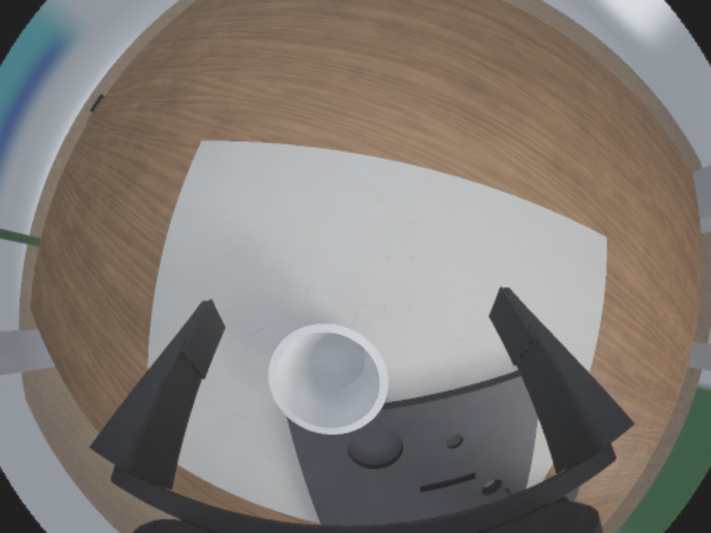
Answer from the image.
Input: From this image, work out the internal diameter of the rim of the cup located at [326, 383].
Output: 6.1 centimeters.
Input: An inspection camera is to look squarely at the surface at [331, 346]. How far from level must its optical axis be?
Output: 90°.
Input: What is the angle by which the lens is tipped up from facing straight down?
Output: 6°.
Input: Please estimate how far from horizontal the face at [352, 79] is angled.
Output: 0°.
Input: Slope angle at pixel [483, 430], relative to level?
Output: 0°.
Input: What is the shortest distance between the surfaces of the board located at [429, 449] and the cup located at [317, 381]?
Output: 1.2 centimeters.
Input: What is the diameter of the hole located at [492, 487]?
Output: 2.2 centimeters.
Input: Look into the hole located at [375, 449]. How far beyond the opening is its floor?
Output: 0.7 centimeters.
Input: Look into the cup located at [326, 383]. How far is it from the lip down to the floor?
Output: 4.9 centimeters.
